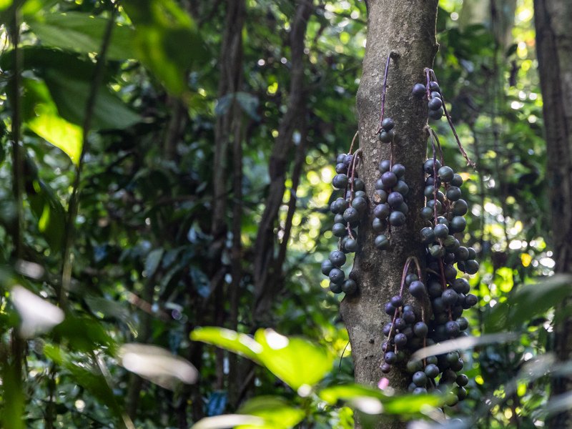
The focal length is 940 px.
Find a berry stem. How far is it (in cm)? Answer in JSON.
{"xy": [448, 116], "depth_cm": 143.6}
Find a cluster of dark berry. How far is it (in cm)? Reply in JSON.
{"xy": [436, 292], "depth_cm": 140.0}
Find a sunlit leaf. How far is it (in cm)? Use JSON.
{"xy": [462, 344], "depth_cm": 83.8}
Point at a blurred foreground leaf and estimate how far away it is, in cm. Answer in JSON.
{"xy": [81, 33], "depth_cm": 100.4}
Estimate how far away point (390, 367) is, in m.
1.33
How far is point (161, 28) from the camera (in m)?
0.83
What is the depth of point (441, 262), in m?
1.41
